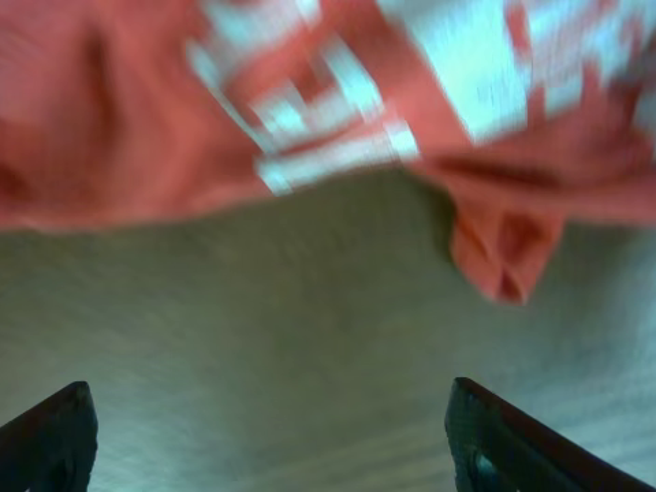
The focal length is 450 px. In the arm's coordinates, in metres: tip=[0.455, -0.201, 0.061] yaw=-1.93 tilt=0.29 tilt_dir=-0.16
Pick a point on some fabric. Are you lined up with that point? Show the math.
Fabric: at (168, 110)
Going straight down, the gripper lands at: (282, 304)
Offset right in the image ~ -0.035 m
Offset up in the image ~ 0.067 m
Image right, in the arm's axes = (cos(yaw), sin(yaw)) = (cos(-1.93), sin(-1.93)) = (-0.352, -0.936)
Image up, in the arm's axes = (-sin(yaw), cos(yaw)) = (0.936, -0.352)
Move = offset right * image right + offset up * image up = -0.035 * (-0.352, -0.936) + 0.067 * (0.936, -0.352) = (0.075, 0.009) m
Target = tip + move = (0.455, -0.201) + (0.075, 0.009) = (0.530, -0.192) m
Length of the move = sqrt(0.075**2 + 0.009**2) = 0.076 m
Lined up (within 0.02 m)? 0.076 >= 0.02, so no
